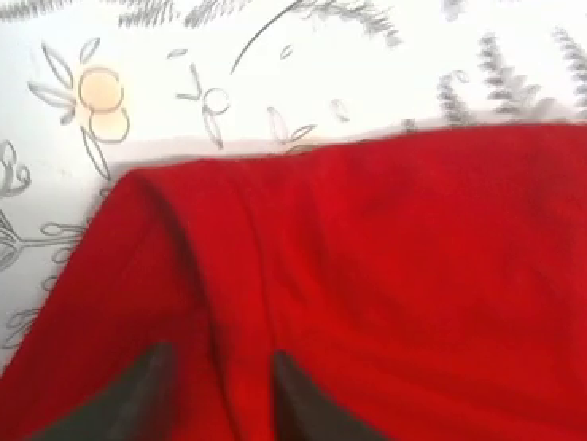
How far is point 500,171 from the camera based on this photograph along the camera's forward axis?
203mm

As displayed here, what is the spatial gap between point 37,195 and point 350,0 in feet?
0.32

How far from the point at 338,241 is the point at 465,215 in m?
0.05

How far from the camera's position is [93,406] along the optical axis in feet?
0.32

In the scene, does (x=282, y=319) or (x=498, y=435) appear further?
(x=498, y=435)

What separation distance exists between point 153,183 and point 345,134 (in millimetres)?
59

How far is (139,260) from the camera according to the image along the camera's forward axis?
0.499 feet

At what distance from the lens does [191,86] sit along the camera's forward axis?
6.20 inches

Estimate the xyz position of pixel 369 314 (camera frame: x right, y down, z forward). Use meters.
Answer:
(0.022, 0.028, 0.184)

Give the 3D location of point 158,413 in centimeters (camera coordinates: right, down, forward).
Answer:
(-2.5, 3.5, 11.0)

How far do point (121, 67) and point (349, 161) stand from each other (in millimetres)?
67

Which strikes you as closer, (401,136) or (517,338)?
(401,136)

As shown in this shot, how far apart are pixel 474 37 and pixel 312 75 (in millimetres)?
56

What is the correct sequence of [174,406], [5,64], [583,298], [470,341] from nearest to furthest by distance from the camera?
[5,64] < [174,406] < [470,341] < [583,298]

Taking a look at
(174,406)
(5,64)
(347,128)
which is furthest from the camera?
(347,128)

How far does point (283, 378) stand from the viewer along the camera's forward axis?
0.385 ft

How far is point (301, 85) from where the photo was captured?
0.17 metres

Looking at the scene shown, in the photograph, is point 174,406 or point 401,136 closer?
point 174,406

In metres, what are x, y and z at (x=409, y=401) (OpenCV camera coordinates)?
(0.036, 0.057, 0.195)

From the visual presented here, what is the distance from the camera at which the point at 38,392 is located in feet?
0.47

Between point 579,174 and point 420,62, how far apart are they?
71 mm

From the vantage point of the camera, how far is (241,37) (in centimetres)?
16.2

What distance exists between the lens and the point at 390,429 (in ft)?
0.63
